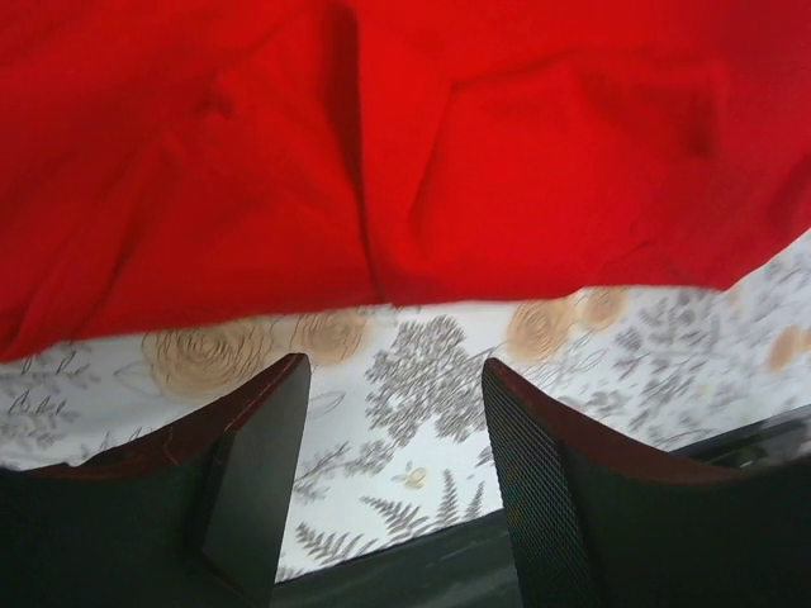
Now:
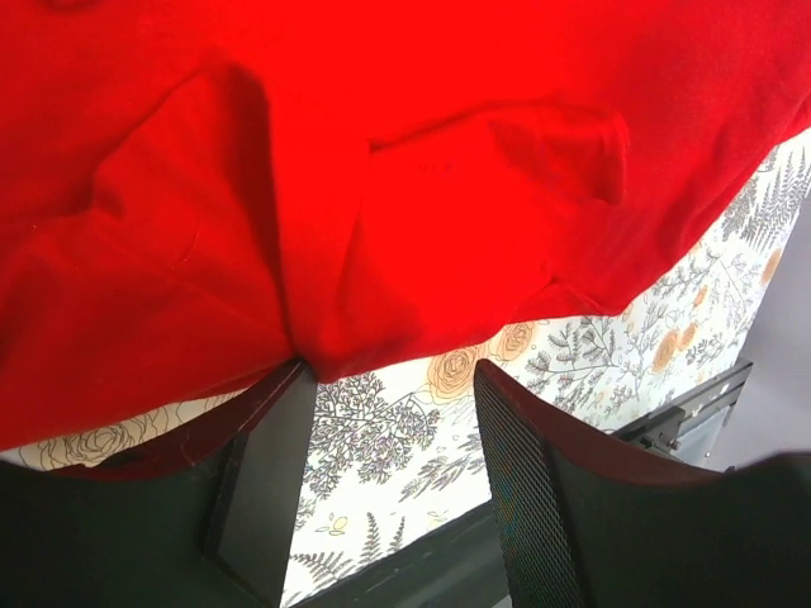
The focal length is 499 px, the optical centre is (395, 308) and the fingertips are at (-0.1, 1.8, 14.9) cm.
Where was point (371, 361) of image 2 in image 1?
[445, 292]
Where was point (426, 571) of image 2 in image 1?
[503, 551]
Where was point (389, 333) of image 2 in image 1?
[463, 265]
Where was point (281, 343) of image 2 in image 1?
[363, 257]
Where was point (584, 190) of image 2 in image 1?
[677, 144]
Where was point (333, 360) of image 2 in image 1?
[407, 283]
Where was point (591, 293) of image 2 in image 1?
[689, 263]
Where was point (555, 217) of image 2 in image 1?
[644, 171]
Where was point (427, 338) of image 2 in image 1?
[501, 278]
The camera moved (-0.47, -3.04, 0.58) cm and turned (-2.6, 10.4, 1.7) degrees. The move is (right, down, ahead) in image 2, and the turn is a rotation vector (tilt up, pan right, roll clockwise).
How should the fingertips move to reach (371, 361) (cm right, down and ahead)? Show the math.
Match in image 1: (445, 292)
Lens distortion: small
Corrected for the turn = (445, 292) rotated by (2.6, -10.4, -1.7) degrees = (353, 269)
Disparity in y = 269 − 361 = -92 px
Pixels from centre = 269 − 308 = -39 px
Depth = (focal length × move down − pixels from centre × move ahead) / disparity = (499 × (-3.04) − (-39) × 0.58) / (-92) = (-1516.96 − (-22.62)) / (-92) = -1494.34 / (-92) = 16.2 cm
Right of the camera = (x − centre x) × depth / focal length = (371 − 395) × 16.2 / 499 = -0.8 cm
Down from the camera = (y − centre y) × depth / focal length = (361 − 308) × 16.2 / 499 = 1.7 cm
Offset = (right, down, depth) − fingertips = (-0.8, 1.7, 16.2) − (-0.1, 1.8, 14.9) = (-0.7, -0.1, 1.3) cm
Is that point where the fingertips would close? maybe
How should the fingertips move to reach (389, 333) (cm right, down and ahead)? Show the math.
Match in image 1: (463, 265)
Lens distortion: small
Corrected for the turn = (463, 265) rotated by (2.6, -10.4, -1.7) degrees = (370, 242)
Disparity in y = 242 − 333 = -91 px
Pixels from centre = 242 − 308 = -66 px
Depth = (focal length × move down − pixels from centre × move ahead) / disparity = (499 × (-3.04) − (-66) × 0.58) / (-91) = (-1516.96 − (-38.28)) / (-91) = -1478.68 / (-91) = 16.2 cm
Right of the camera = (x − centre x) × depth / focal length = (389 − 395) × 16.2 / 499 = -0.2 cm
Down from the camera = (y − centre y) × depth / focal length = (333 − 308) × 16.2 / 499 = 0.8 cm
Offset = (right, down, depth) − fingertips = (-0.2, 0.8, 16.2) − (-0.1, 1.8, 14.9) = (-0.1, -1.0, 1.3) cm
Is that point where the fingertips would close? no
